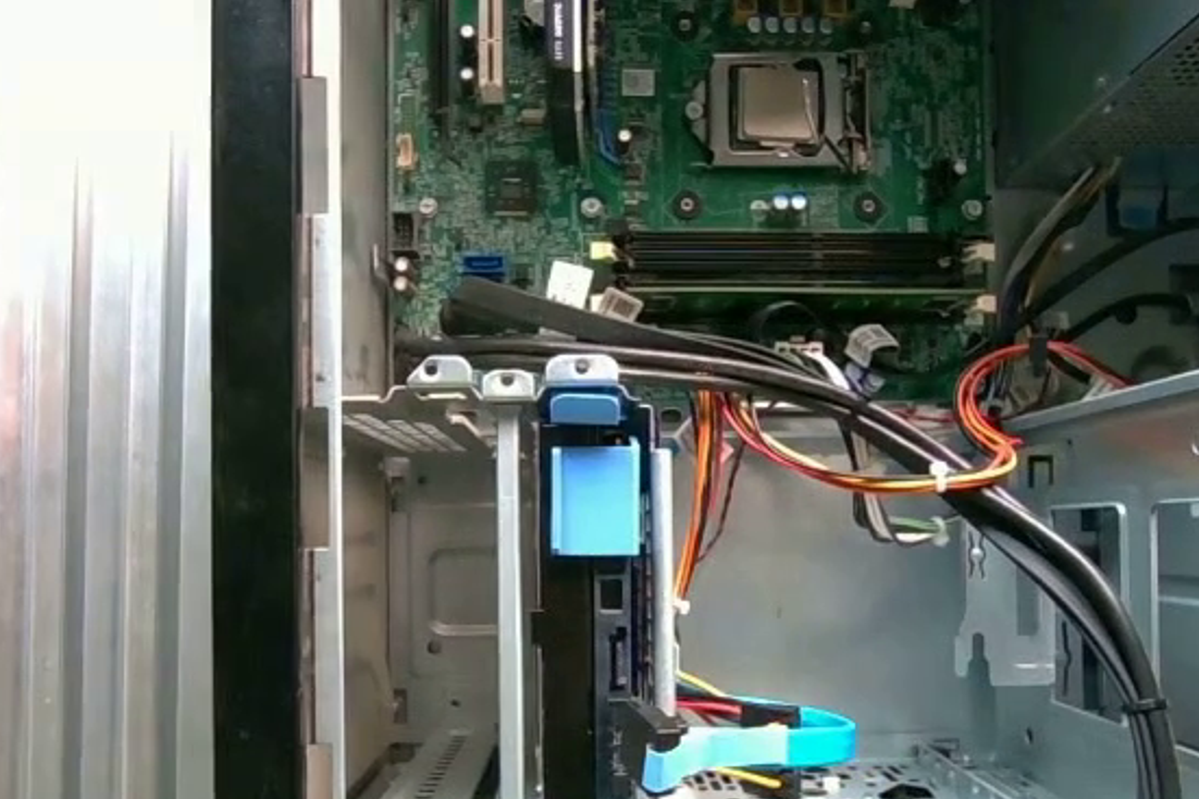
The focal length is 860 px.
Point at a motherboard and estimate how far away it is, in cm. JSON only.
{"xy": [738, 153], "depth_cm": 34.5}
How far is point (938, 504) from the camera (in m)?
0.355
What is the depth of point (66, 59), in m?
0.362
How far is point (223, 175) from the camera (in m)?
0.187
